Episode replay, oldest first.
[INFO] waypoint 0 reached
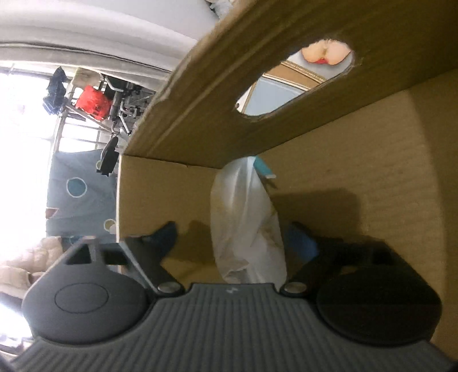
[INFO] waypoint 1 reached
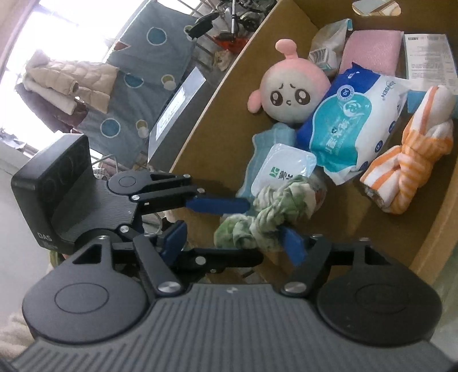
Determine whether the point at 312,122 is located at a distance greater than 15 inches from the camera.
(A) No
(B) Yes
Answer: A
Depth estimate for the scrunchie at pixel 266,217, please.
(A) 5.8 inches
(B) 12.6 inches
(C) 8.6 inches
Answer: A
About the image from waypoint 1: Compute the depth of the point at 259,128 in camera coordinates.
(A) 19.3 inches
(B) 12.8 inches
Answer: B
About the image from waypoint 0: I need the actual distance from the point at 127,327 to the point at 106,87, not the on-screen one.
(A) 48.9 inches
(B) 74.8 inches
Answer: B
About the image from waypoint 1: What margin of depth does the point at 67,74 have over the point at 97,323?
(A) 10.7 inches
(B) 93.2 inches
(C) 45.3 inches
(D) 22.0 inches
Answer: C
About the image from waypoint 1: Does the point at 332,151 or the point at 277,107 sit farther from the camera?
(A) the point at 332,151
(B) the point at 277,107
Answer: B
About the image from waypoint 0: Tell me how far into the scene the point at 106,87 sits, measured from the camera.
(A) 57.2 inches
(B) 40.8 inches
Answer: A
